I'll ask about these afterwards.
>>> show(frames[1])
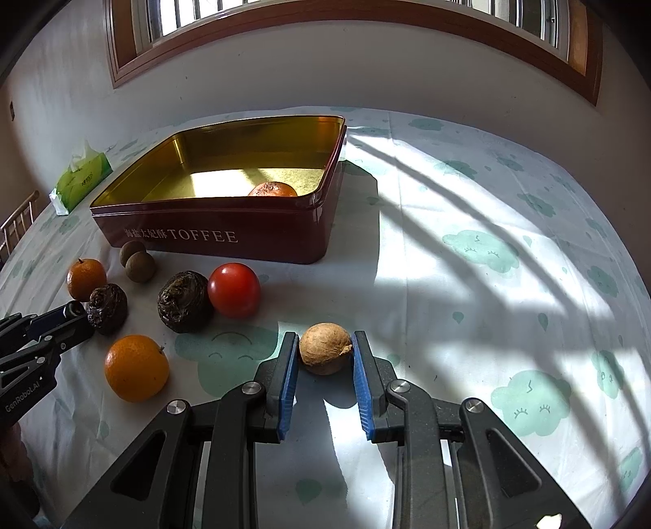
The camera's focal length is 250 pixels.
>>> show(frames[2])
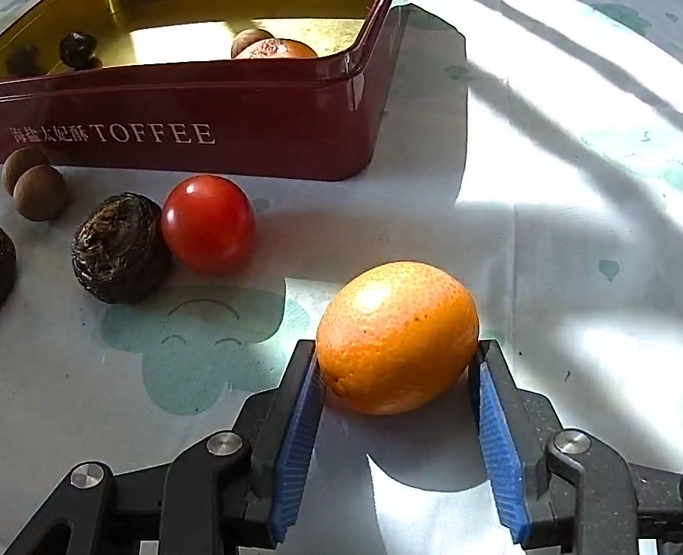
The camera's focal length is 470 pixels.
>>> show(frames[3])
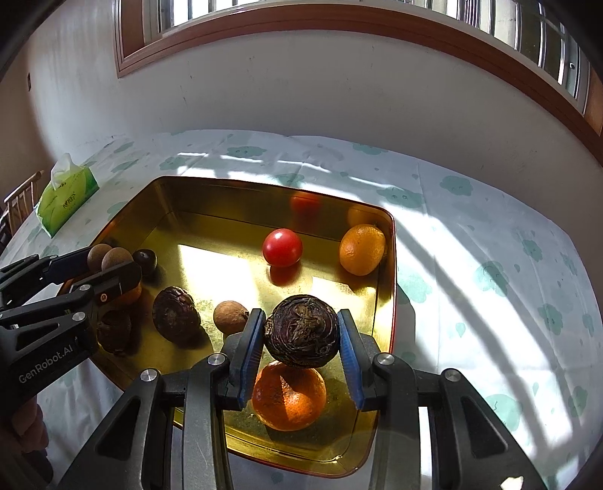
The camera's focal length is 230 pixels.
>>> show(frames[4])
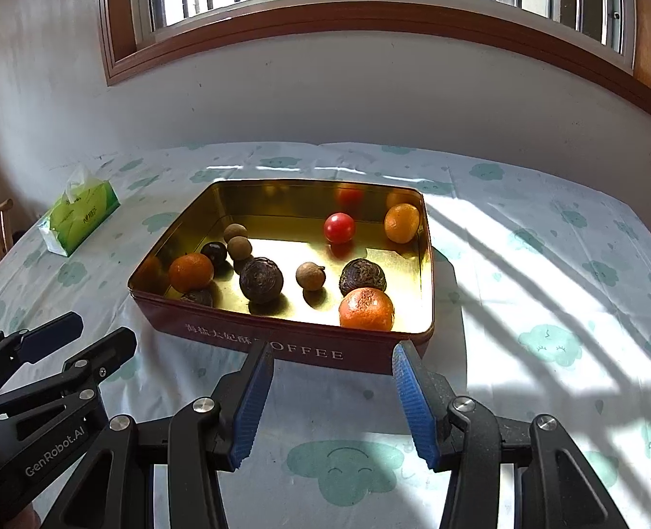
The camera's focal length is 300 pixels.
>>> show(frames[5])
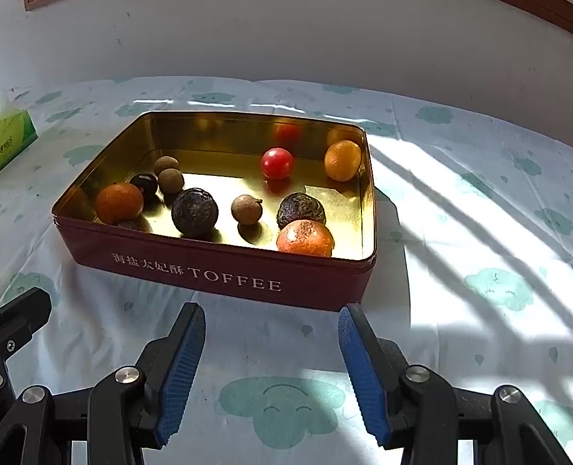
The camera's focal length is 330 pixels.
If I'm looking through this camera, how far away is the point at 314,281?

0.196 metres.

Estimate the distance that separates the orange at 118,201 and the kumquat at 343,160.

0.201 metres.

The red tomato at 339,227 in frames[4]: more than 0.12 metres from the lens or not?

Yes.

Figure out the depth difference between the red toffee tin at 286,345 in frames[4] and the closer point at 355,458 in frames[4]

0.037 metres.

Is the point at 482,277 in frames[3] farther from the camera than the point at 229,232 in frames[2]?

Yes.

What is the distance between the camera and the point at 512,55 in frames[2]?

0.214 metres.

